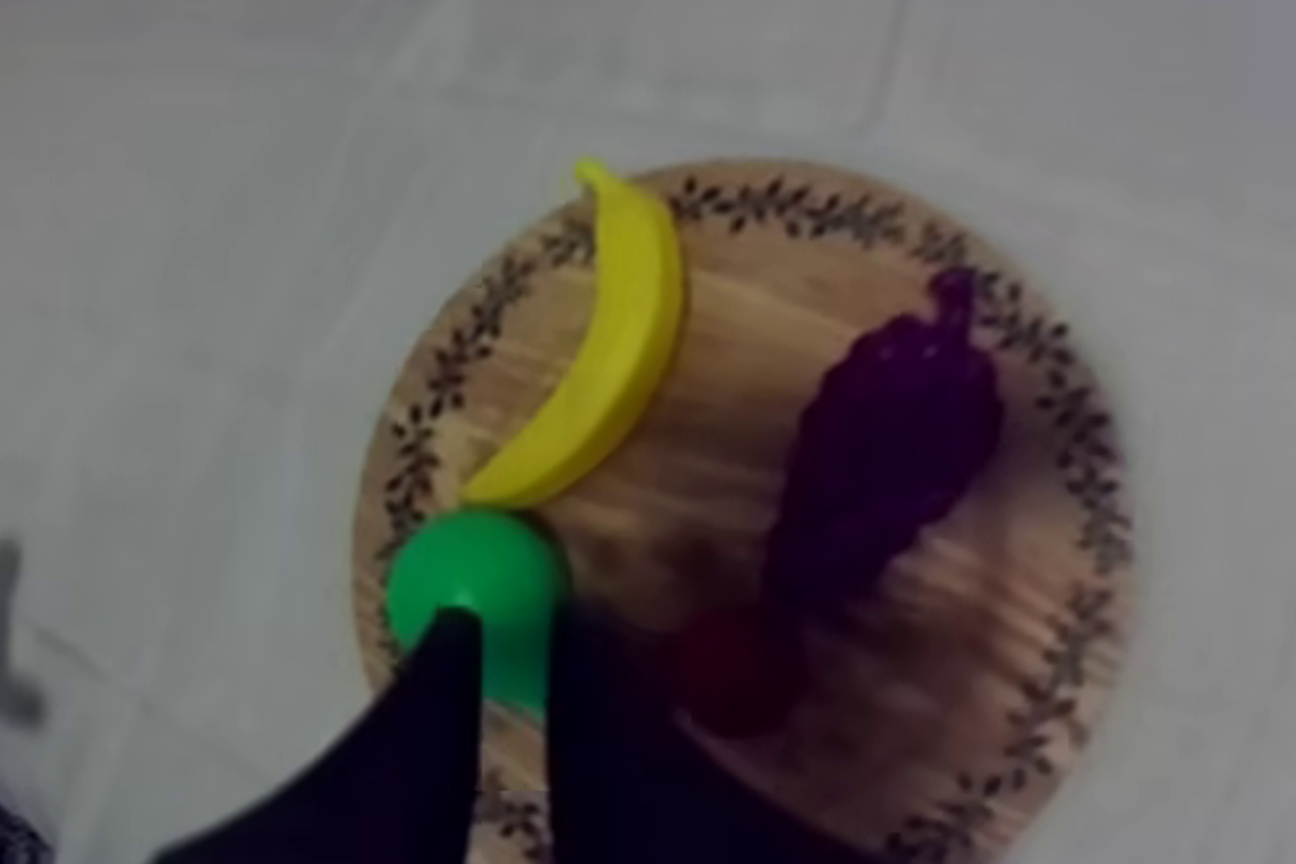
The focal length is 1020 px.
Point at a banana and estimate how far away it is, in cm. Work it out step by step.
Location: (587, 414)
Endpoints: (539, 500), (647, 191)
Size in pixels = sqrt((647 - 539)**2 + (500 - 191)**2) = 327 px
Actual size ~ 12.6 cm
Depth = focal length * actual size / size in pixels = 1020 * 12.6 / 327 = 39.3 cm
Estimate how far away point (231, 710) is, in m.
0.443
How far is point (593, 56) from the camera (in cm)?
44.2
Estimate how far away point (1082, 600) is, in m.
0.323
